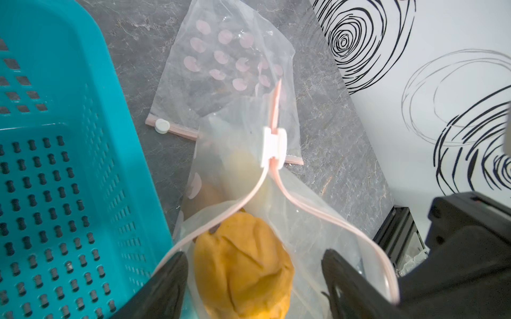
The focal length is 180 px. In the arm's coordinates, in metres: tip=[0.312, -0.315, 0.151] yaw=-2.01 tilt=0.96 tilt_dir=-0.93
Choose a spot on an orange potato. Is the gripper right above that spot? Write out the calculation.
Orange potato: at (243, 265)
Going straight down, the gripper lands at: (244, 259)
Offset right in the picture: about 0.000 m
Offset up in the picture: about -0.003 m
Picture right, in the arm's axes = (cos(yaw), sin(yaw)) = (cos(-2.01), sin(-2.01)) = (-0.425, -0.905)
Picture up, in the arm's axes = (-sin(yaw), cos(yaw)) = (0.905, -0.425)
Move = offset right * picture right + offset up * picture up = 0.000 * (-0.425, -0.905) + (-0.003) * (0.905, -0.425) = (-0.003, 0.001) m
Goal = tip + move = (0.312, -0.315) + (-0.003, 0.001) = (0.309, -0.314) m
Distance to move = sqrt((-0.003)^2 + 0.001^2) = 0.003 m
Lined up (within 0.02 m)? 0.003 < 0.02, so yes
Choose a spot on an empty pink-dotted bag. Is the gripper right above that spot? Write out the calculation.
Empty pink-dotted bag: at (221, 69)
Going straight down, the gripper lands at: (244, 259)
Offset right in the picture: about 0.026 m, after correcting for the viewing angle (in raw pixels, the point is left of the landing spot)
Offset up in the picture: about 0.249 m
Picture right, in the arm's axes = (cos(yaw), sin(yaw)) = (cos(-2.01), sin(-2.01)) = (-0.425, -0.905)
Picture up, in the arm's axes = (-sin(yaw), cos(yaw)) = (0.905, -0.425)
Move = offset right * picture right + offset up * picture up = 0.026 * (-0.425, -0.905) + 0.249 * (0.905, -0.425) = (0.214, -0.129) m
Goal = tip + move = (0.312, -0.315) + (0.214, -0.129) = (0.526, -0.444) m
Distance to move = sqrt(0.214^2 + (-0.129)^2) = 0.250 m
Lined up (within 0.02 m)? 0.250 >= 0.02, so no
